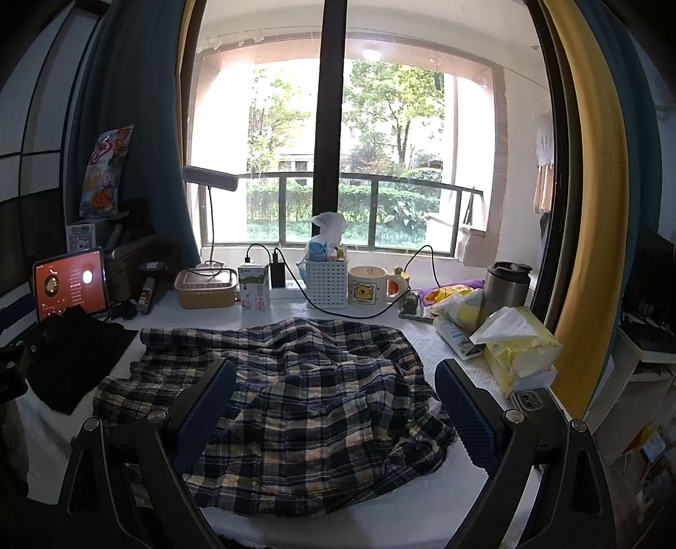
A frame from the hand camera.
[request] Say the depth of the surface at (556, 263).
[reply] approximately 673 millimetres
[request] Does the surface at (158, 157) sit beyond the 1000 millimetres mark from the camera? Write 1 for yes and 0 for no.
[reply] 0
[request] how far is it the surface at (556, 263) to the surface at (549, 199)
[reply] approximately 955 millimetres
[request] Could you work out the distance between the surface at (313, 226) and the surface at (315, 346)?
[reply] approximately 384 millimetres
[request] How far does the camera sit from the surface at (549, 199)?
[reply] approximately 1203 millimetres
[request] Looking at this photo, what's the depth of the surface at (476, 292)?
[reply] approximately 422 millimetres
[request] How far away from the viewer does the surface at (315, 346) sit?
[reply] approximately 412 millimetres
